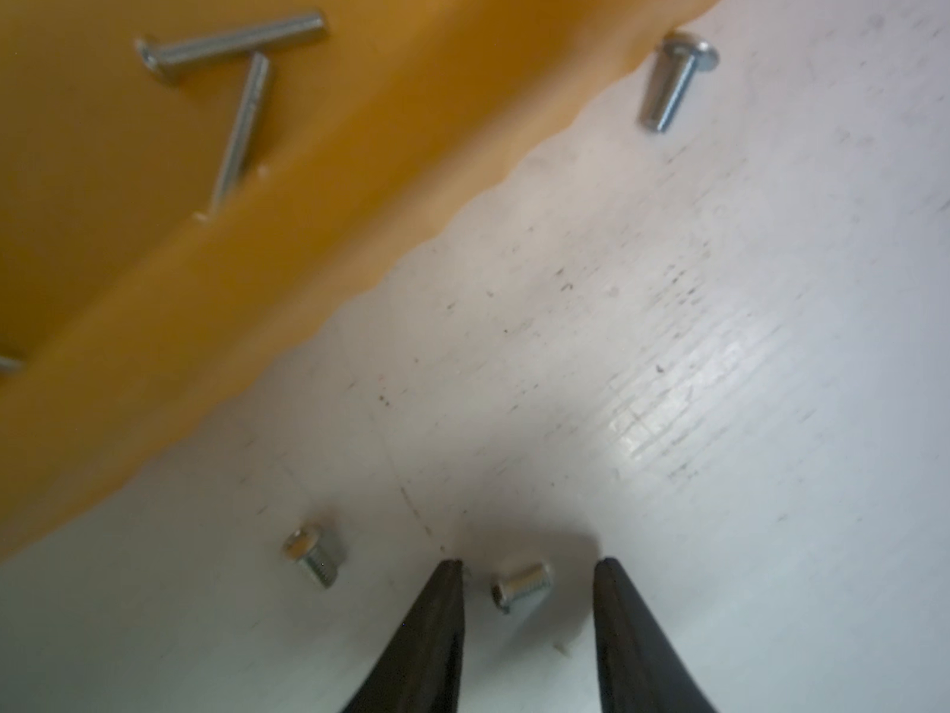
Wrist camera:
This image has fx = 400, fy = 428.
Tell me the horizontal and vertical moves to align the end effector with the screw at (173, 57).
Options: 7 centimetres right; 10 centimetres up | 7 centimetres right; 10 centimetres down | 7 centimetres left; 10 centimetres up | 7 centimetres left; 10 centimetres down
7 centimetres left; 10 centimetres up
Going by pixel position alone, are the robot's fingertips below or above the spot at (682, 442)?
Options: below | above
below
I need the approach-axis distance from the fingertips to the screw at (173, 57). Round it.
3 centimetres
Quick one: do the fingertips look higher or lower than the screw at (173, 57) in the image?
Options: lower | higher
lower
